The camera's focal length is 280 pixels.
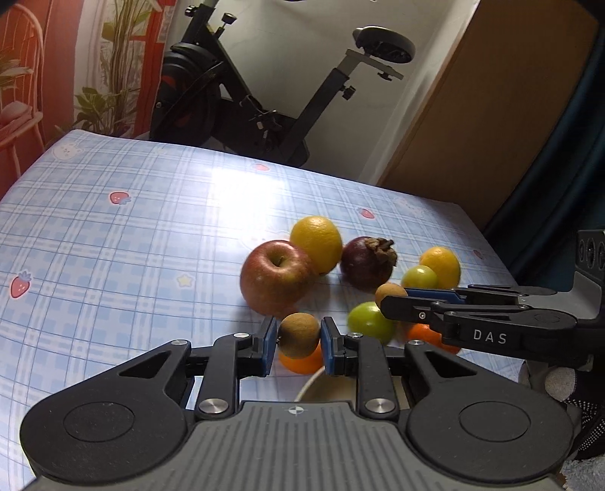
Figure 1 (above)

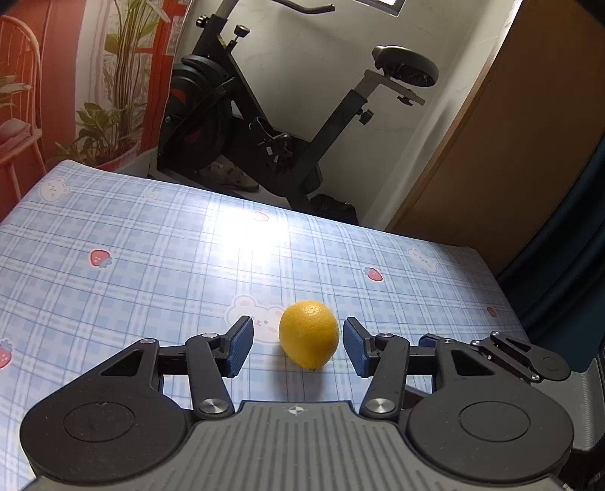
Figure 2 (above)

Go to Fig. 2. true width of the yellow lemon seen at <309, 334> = 5.6 centimeters.
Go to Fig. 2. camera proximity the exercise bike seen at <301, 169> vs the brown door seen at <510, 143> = The brown door.
